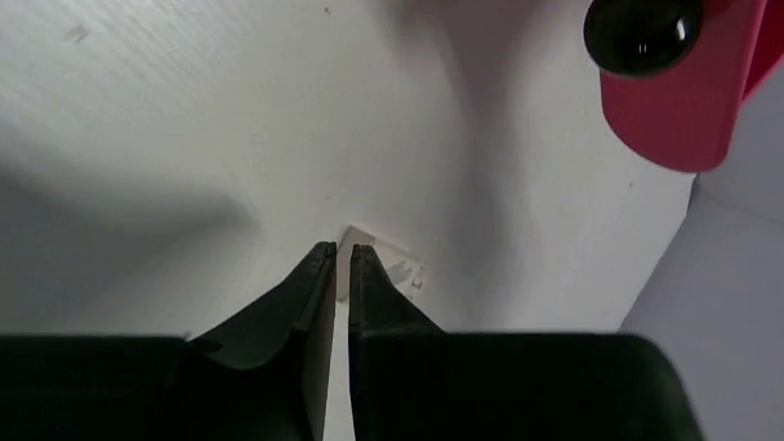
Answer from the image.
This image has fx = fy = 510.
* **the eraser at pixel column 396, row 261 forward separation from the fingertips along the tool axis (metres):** 0.04
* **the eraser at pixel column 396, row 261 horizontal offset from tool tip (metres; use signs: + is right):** 0.02
